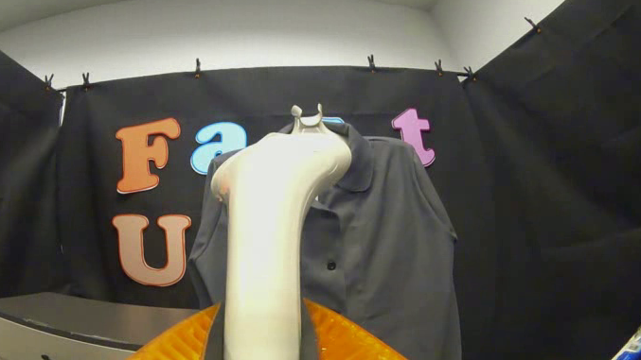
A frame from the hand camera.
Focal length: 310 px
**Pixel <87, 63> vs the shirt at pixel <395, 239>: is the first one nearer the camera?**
nope

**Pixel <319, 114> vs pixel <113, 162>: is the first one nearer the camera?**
yep

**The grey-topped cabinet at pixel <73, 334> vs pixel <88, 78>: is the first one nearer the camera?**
yep

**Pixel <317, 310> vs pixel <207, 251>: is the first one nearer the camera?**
yep

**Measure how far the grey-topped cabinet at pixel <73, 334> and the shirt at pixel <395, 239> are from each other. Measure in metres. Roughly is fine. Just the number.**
0.66

